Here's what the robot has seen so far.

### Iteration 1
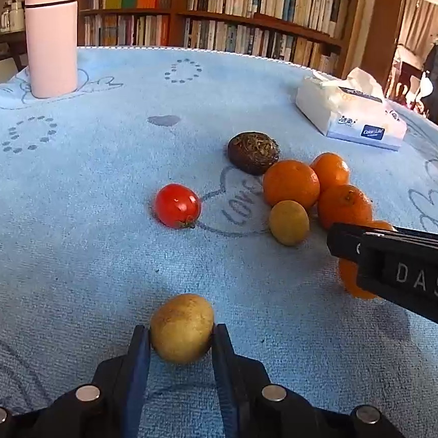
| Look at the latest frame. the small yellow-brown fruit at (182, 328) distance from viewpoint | 11.1 centimetres |

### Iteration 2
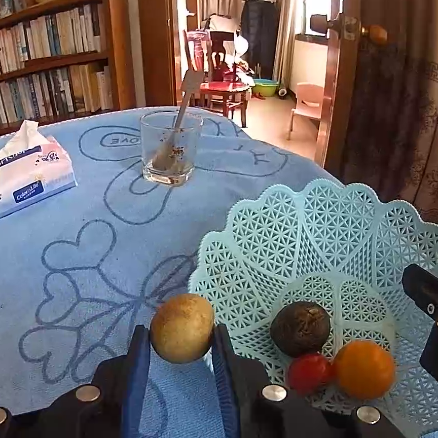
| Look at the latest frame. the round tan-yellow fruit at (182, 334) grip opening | 2.4 centimetres |
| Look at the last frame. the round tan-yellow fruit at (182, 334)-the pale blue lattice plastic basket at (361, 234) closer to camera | The round tan-yellow fruit |
